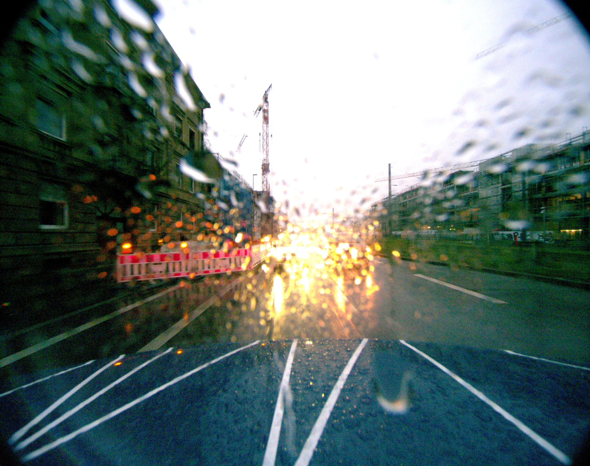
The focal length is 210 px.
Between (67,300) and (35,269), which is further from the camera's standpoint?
(35,269)

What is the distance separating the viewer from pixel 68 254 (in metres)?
8.39

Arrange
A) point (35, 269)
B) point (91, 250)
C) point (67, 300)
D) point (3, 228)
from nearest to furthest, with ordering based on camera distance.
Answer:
point (67, 300)
point (3, 228)
point (35, 269)
point (91, 250)

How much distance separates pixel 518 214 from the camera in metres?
43.5

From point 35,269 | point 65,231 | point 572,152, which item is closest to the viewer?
point 35,269

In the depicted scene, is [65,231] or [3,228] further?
[65,231]

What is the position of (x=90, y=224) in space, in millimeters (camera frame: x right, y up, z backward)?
(-9288, 487, -9367)

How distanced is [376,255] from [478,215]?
182 feet

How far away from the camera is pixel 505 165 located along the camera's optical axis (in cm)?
4470

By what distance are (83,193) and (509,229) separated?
238 ft

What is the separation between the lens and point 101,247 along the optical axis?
1073cm

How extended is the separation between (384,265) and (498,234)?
51.9 meters

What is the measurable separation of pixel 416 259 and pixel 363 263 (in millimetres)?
3266

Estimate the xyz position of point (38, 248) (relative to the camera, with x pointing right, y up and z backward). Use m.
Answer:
(-9.34, -0.48, -7.53)

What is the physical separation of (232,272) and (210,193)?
17.4 metres

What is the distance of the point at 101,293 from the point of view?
623cm

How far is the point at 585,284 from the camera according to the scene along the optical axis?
582 cm

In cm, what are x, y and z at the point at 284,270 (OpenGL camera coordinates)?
(-54, -159, -942)

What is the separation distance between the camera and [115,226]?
37.9ft

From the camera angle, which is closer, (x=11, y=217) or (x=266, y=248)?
(x=11, y=217)

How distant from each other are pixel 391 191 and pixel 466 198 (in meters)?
53.6

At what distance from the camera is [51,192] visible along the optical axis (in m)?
8.08

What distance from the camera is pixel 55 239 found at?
26.2 feet
